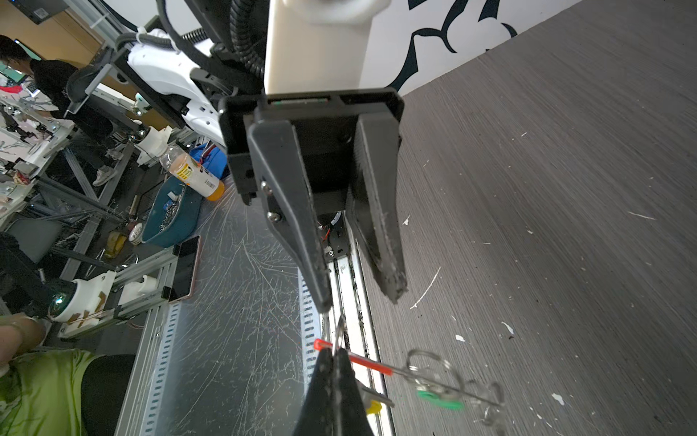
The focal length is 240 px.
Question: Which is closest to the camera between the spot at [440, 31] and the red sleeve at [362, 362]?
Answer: The red sleeve at [362, 362] is nearer the lens.

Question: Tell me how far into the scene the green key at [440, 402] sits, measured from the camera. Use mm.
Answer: Roughly 312 mm from the viewpoint.

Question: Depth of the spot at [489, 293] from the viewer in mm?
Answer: Its depth is about 341 mm.

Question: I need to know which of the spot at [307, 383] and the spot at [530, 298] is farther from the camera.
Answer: The spot at [307, 383] is deeper.

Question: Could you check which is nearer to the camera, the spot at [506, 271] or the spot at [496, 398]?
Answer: That's the spot at [496, 398].

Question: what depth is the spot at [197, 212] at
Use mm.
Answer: I'd estimate 730 mm.

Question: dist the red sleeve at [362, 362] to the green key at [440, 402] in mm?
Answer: They're about 106 mm apart.

